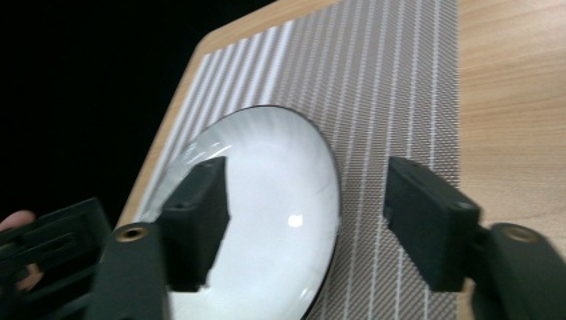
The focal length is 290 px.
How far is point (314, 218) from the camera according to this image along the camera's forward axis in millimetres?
178

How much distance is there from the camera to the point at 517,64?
15.9cm

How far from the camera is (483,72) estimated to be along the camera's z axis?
168mm

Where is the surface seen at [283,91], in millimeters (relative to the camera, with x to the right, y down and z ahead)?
(1, -62, 264)

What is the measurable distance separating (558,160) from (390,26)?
0.488ft

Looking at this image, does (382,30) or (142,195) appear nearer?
(382,30)

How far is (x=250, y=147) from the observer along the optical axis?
0.792 ft

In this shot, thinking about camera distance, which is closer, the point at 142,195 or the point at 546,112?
the point at 546,112

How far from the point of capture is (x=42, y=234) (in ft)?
0.53

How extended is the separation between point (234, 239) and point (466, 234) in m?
0.17

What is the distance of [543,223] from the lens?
12.4cm

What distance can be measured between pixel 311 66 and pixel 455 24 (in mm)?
112

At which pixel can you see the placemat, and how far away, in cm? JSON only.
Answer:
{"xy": [394, 86], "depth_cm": 19.9}

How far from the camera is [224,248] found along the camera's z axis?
21.8 cm

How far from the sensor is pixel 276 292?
17.4cm

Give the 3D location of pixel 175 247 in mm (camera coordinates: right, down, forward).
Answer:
(-28, 23, 77)

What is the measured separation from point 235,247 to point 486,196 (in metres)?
0.16

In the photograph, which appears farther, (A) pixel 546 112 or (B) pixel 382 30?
(B) pixel 382 30

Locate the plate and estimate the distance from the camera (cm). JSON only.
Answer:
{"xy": [279, 194], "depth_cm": 20.9}
